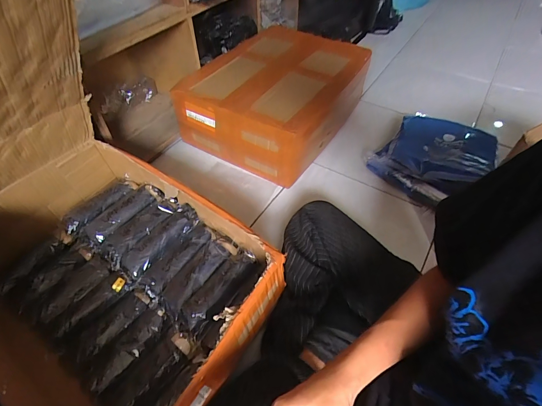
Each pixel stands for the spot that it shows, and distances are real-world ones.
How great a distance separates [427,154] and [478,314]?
64.7 centimetres

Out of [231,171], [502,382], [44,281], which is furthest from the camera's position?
[231,171]

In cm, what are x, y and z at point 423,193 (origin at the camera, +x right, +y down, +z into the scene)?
(40.0, -2.4, 80.0)

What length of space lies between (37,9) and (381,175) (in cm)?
78.0

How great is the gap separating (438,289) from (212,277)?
382mm

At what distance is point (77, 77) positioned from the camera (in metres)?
0.527

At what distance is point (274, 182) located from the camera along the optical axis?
0.864 m

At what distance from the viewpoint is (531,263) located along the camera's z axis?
229mm

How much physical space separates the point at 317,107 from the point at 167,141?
0.461 meters

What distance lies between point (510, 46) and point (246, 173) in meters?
1.429

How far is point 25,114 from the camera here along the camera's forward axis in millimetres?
503

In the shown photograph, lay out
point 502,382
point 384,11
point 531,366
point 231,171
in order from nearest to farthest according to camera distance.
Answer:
point 531,366, point 502,382, point 231,171, point 384,11

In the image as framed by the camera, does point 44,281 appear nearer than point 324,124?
Yes

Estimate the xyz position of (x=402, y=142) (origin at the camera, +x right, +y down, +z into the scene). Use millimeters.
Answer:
(361, -166, 843)

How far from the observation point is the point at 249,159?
0.842 meters

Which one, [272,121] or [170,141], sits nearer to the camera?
[272,121]

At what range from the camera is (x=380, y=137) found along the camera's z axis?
97.1cm

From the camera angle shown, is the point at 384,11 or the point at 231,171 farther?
the point at 384,11

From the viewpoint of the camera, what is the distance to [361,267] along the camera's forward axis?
1.865ft

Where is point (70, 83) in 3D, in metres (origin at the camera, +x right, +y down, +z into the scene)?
(-0.344, -0.206, 0.526)

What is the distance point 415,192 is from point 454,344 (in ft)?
1.924

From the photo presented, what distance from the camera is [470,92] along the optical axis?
1530 mm

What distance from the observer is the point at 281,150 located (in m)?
0.772
